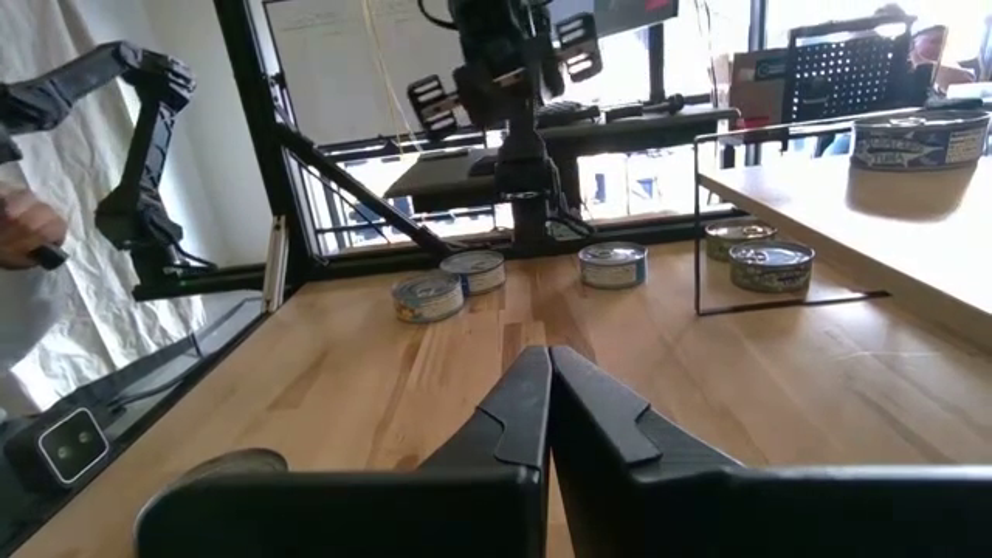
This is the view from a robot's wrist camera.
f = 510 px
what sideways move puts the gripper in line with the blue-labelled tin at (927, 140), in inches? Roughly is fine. 12 to the right
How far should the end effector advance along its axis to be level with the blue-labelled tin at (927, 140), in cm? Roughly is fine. 28
